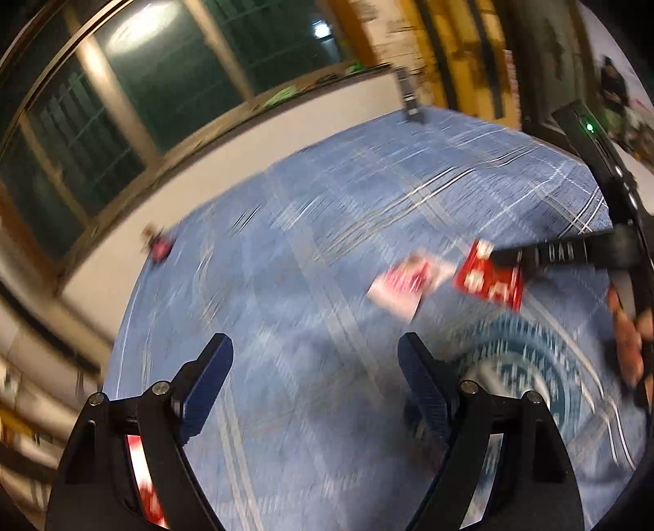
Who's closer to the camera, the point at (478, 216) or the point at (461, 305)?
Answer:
I'd say the point at (461, 305).
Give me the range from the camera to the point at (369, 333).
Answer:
Estimated at 212 millimeters.
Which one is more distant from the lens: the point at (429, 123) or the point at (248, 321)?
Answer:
The point at (429, 123) is farther.
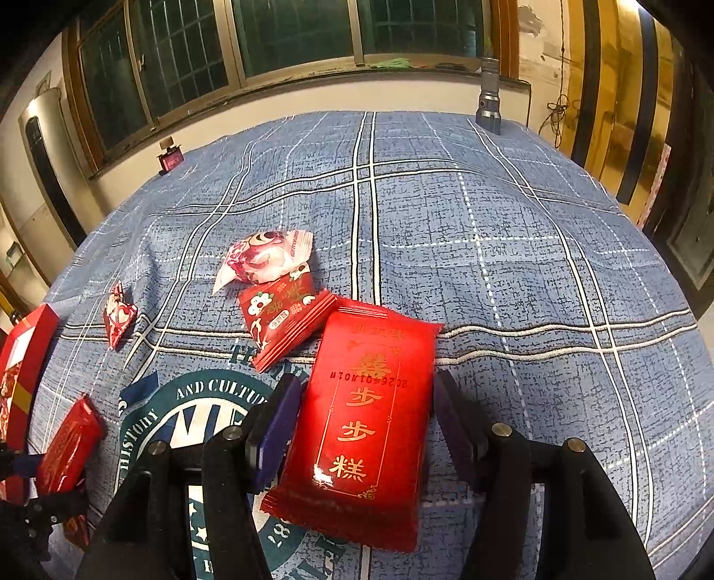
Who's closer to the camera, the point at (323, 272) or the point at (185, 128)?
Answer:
I'd say the point at (323, 272).
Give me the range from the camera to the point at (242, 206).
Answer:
Estimated at 245 millimeters.
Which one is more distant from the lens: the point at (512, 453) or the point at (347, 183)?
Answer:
The point at (347, 183) is farther.
